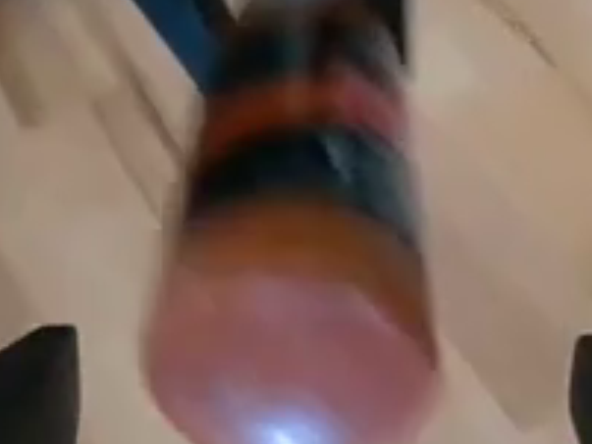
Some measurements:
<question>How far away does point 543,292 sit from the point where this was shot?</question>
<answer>0.299 m</answer>
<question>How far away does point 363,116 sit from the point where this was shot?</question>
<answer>0.127 m</answer>
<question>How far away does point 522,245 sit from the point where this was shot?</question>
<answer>0.309 m</answer>
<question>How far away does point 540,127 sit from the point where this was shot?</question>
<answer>0.334 m</answer>
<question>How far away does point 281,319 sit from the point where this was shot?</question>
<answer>0.097 m</answer>
